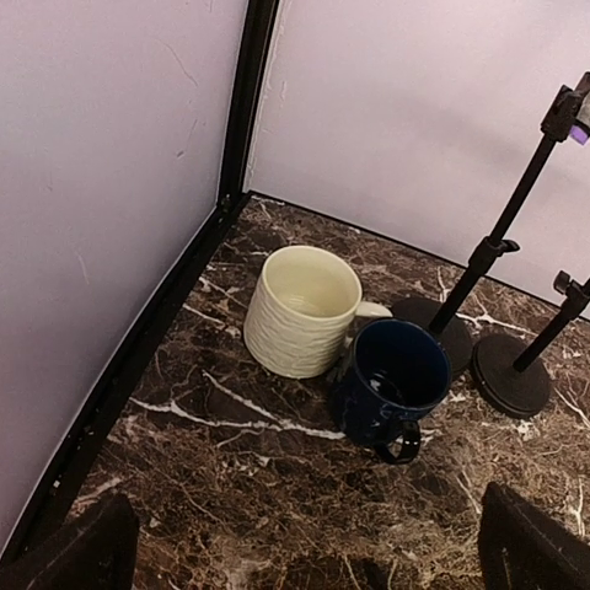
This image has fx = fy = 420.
Q: Of the gripper's right or left sides in the wrist camera view, which one has the blue mug seen at x=391, y=377?
A: right
Q: Hit the blue mug seen at x=391, y=377 sideways toward the farthest side edge of the frame. Which way is that, left or right?
A: left
